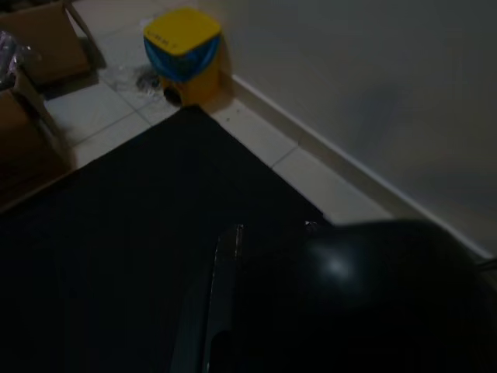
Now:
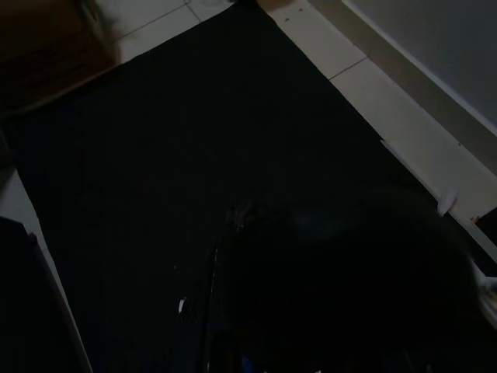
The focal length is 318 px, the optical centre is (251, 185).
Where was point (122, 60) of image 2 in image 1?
[77, 165]
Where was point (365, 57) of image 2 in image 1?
[296, 146]
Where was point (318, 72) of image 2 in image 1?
[260, 162]
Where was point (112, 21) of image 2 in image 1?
[67, 129]
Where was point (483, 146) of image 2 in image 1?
[399, 211]
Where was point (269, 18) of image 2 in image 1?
[212, 119]
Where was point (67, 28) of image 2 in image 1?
[28, 145]
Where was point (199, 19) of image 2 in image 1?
[149, 124]
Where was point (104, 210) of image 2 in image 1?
[70, 318]
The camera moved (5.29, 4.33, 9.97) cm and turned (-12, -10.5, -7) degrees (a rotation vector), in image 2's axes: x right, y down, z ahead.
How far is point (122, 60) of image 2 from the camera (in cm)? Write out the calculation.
Match in image 1: (77, 165)
Lens distortion: small
Corrected for the turn = (77, 165) rotated by (12, 10.5, 7) degrees = (149, 83)
Shift in x = 149 - 122 = 27 px
Pixels from centre = 149 - 251 = -102 px
Depth = (focal length * move right - pixels from centre * move ahead) / shift = (318 * 5.29 - (-102) * 9.97) / 27 = (1682.22 - (-1016.94)) / 27 = 2699.16 / 27 = 100.0 cm
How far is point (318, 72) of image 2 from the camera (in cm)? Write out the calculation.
Match in image 1: (260, 162)
Lens distortion: small
Corrected for the turn = (260, 162) rotated by (12, 10.5, 7) degrees = (328, 97)
Shift in y = 97 - 72 = 25 px
Pixels from centre = 97 - 185 = -88 px
Depth = (focal length * move down - pixels from centre * move ahead) / shift = (318 * 4.33 - (-88) * 9.97) / 25 = (1376.94 - (-877.36)) / 25 = 2254.3 / 25 = 90.2 cm
